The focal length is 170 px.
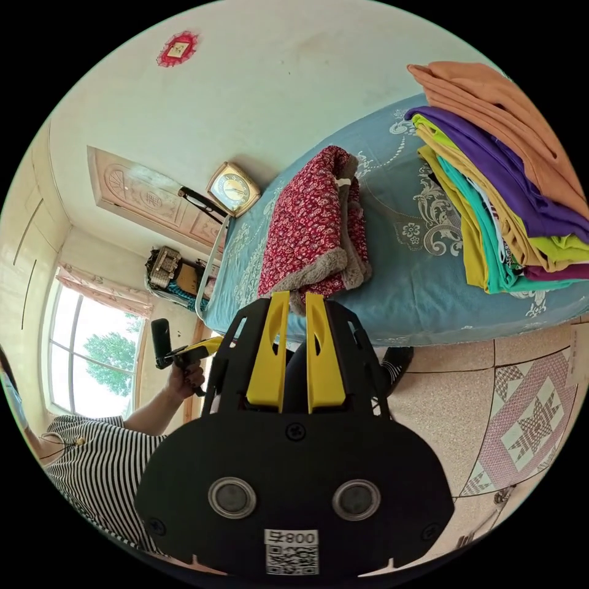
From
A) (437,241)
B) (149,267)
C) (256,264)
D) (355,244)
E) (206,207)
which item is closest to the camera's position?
(437,241)

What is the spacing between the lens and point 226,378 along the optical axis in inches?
2.54

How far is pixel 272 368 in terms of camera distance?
0.231 feet

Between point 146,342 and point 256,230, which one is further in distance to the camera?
point 146,342

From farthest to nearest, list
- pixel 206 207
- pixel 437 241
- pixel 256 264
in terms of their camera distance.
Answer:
1. pixel 206 207
2. pixel 256 264
3. pixel 437 241

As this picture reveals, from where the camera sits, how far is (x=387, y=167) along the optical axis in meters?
0.347

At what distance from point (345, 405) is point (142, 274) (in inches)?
128.71

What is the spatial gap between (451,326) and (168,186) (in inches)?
75.26

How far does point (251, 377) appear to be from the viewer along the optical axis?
0.218 ft

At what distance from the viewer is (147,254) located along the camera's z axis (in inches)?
82.06

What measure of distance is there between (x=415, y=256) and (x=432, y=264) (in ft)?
0.114

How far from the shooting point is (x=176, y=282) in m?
2.020

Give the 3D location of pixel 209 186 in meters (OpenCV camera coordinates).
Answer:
(-0.620, -0.805, 0.976)

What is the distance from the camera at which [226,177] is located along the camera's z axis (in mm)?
911

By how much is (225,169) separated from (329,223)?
3.418 feet

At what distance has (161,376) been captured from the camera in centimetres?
220.5

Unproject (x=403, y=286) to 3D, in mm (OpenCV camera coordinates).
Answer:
(175, -22, 251)

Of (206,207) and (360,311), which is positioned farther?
(206,207)

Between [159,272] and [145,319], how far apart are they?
1054 mm

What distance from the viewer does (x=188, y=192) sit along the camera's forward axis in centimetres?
107.4

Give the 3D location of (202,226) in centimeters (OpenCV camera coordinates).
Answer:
(-104.9, -80.9, 164.3)

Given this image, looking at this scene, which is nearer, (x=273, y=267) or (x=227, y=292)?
(x=273, y=267)

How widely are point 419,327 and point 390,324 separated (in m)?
0.052
